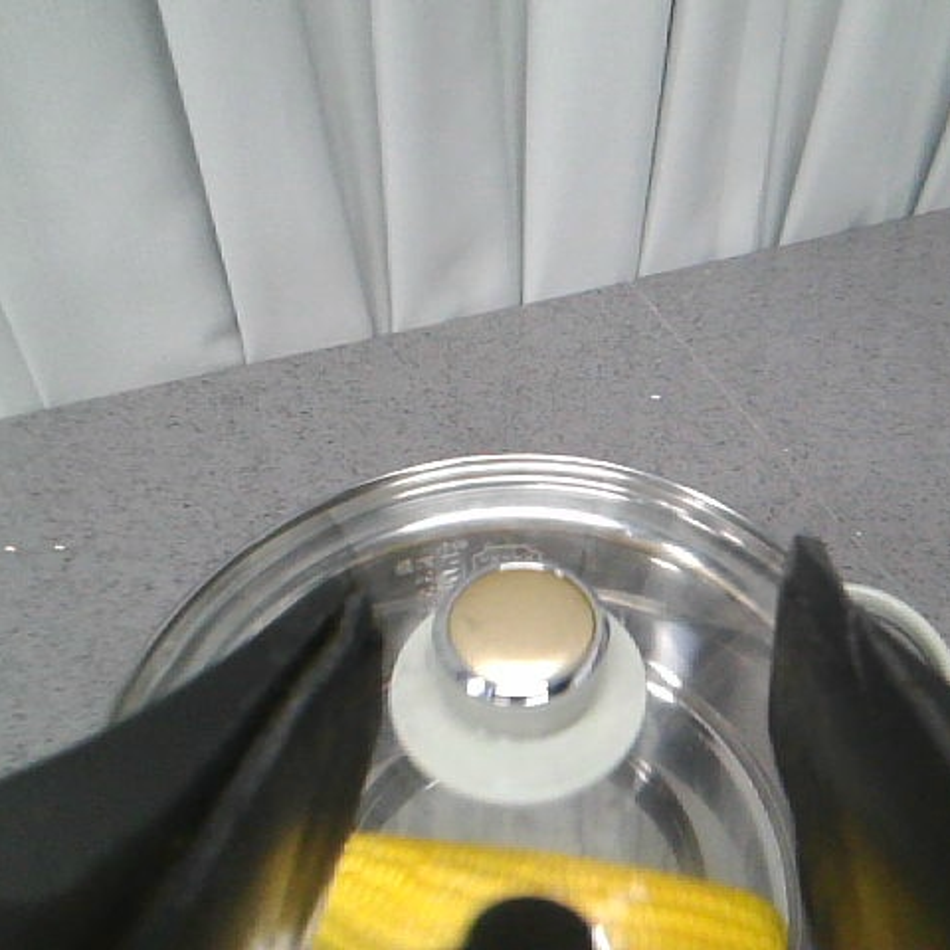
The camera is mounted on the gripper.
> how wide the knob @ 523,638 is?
Roughly 0.060 meters.
